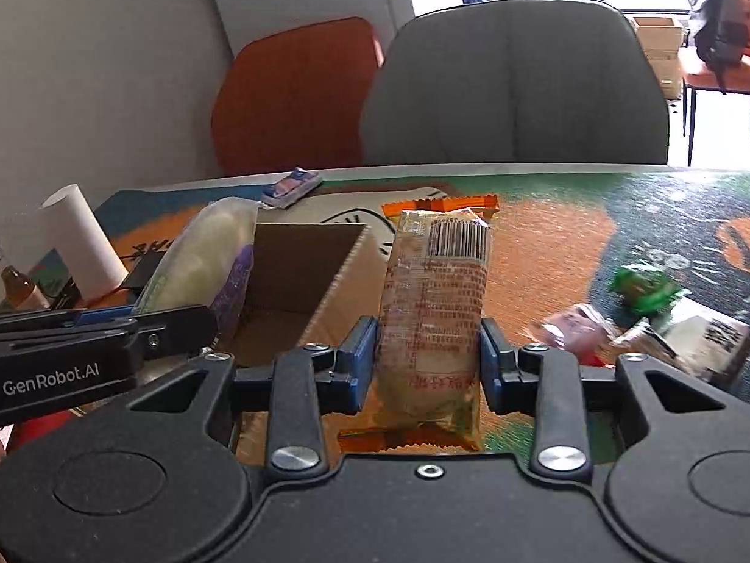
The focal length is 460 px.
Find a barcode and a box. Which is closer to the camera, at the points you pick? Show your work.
Barcode: at (455, 238), depth ≈ 14.7 cm
Box: at (658, 34), depth ≈ 209.7 cm
Compare the depths: 14.7 < 209.7
Closer: barcode
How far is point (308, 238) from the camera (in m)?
0.324
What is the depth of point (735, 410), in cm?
6.0
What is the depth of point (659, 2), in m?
2.532
